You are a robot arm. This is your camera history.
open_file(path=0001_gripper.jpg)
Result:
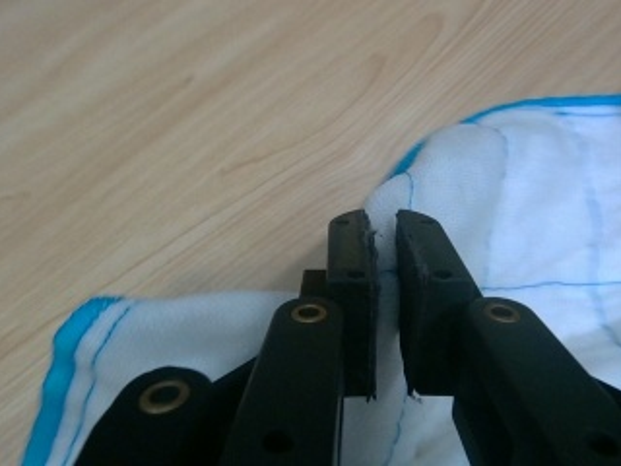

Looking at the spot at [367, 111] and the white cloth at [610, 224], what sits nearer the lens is the white cloth at [610, 224].
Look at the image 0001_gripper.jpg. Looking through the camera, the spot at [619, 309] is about 0.136 m away.
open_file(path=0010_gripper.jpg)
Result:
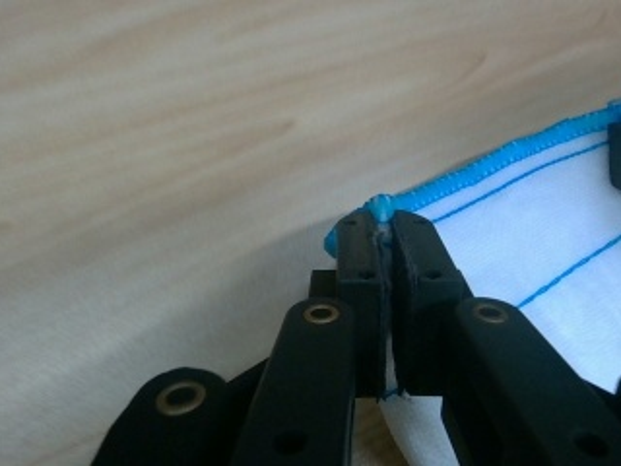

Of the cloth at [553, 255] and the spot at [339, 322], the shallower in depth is the spot at [339, 322].
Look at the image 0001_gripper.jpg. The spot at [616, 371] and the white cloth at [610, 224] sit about 0.062 m from each other.
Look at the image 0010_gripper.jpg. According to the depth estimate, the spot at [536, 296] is 0.119 m from the camera.
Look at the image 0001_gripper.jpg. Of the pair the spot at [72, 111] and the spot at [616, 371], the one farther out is the spot at [72, 111].
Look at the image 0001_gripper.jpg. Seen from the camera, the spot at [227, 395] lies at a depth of 0.064 m.
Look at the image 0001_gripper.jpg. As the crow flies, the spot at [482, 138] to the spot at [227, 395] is 0.150 m.
